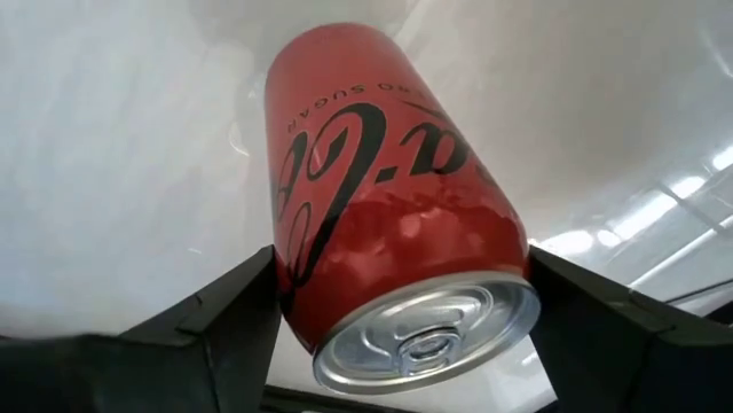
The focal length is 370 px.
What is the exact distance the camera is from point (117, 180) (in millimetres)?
187

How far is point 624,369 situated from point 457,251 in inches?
1.43

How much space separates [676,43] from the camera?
0.198 metres

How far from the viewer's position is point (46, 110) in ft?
0.532

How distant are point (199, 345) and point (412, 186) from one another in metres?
0.052

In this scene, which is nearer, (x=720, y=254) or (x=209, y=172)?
(x=209, y=172)

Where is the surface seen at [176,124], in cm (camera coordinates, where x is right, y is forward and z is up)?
(-9.1, 17.6, 3.9)

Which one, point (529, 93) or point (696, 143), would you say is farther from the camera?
point (696, 143)

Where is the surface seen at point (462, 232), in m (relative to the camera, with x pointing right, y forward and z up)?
(0.021, 0.079, -0.005)

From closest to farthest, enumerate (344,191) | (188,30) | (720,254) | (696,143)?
(344,191), (188,30), (696,143), (720,254)

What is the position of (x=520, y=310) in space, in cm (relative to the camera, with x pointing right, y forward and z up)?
(3.7, 8.9, -2.5)

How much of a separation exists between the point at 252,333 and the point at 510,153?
19.2 centimetres

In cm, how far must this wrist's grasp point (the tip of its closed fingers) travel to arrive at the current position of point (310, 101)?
5.9

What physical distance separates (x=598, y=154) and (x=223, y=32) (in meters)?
0.227

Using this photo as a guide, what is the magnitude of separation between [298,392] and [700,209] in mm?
371

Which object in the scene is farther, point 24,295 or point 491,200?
point 24,295

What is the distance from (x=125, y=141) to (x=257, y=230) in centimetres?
8.1

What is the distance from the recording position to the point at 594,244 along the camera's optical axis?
290 mm

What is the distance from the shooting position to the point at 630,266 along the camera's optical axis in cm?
31.7

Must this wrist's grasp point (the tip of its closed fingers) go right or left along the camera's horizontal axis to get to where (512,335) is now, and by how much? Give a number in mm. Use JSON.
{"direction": "right", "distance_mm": 28}

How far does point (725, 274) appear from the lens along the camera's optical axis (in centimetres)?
35.3

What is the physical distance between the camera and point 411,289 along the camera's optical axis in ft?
0.248

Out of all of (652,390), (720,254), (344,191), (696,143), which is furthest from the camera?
(720,254)

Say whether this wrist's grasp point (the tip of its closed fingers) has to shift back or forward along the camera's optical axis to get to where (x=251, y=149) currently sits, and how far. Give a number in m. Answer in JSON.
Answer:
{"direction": "forward", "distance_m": 0.081}

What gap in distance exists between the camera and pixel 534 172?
23.5cm

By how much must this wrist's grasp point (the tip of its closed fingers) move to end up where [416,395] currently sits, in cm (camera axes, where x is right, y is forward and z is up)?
(4.2, 27.5, -17.8)

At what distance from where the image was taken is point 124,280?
226 mm
